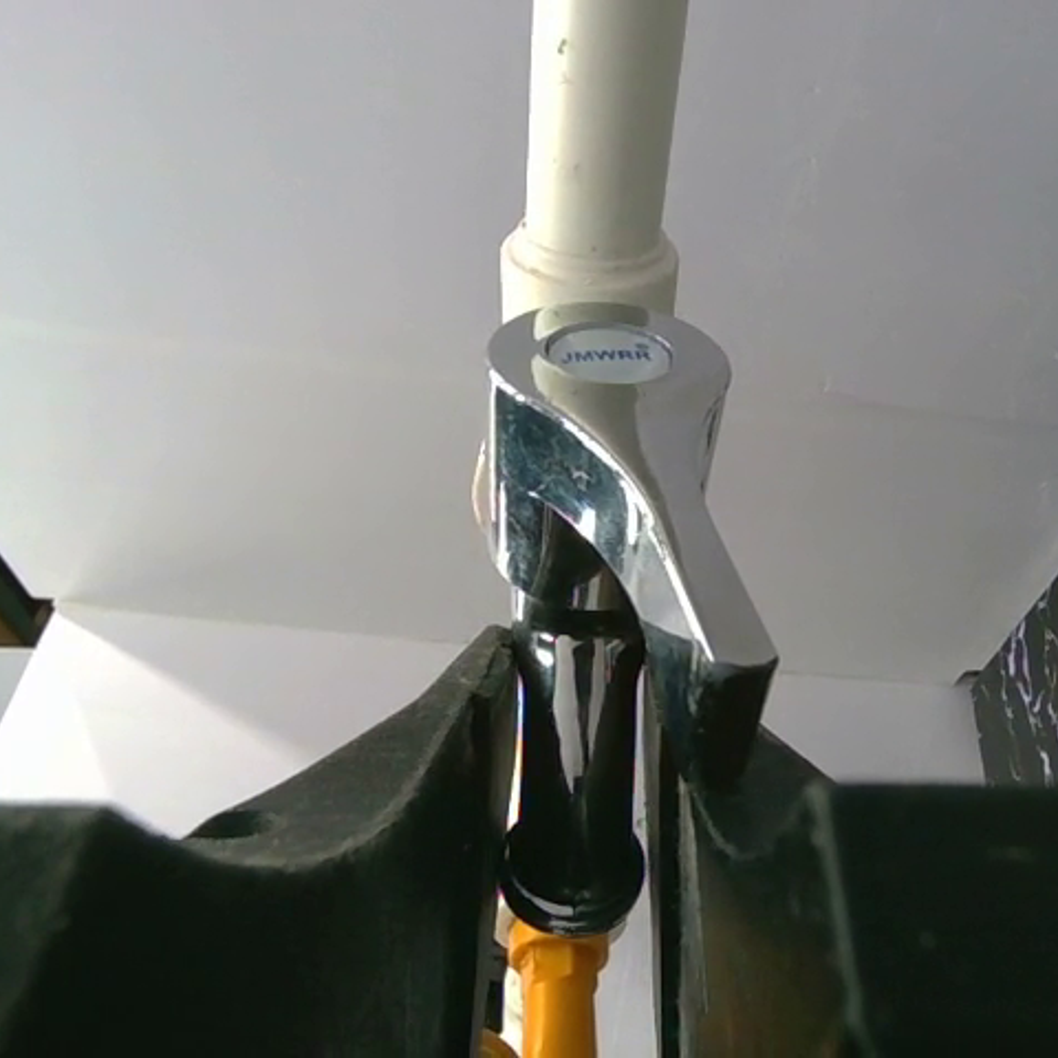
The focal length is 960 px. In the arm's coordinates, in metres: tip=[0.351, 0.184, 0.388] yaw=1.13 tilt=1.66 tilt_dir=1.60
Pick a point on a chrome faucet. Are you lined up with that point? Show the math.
Chrome faucet: at (611, 380)
Where the gripper would land if it went straight down: right of the picture
Offset right in the picture ≈ 0.026 m (measured parallel to the ground, though from here the point appears left of the landing spot)
Offset up in the picture ≈ -0.046 m
Picture right, in the arm's axes = (cos(yaw), sin(yaw)) = (cos(1.13), sin(1.13)) = (0.427, 0.904)
Picture up, in the arm's axes = (-sin(yaw), cos(yaw)) = (-0.904, 0.427)
Move = offset right * picture right + offset up * picture up = 0.026 * (0.427, 0.904) + (-0.046) * (-0.904, 0.427) = (0.053, 0.004) m
Goal = tip + move = (0.351, 0.184) + (0.053, 0.004) = (0.404, 0.188) m
Distance to move = sqrt(0.053^2 + 0.004^2) = 0.053 m
Lined up (within 0.02 m)? 0.053 >= 0.02, so no
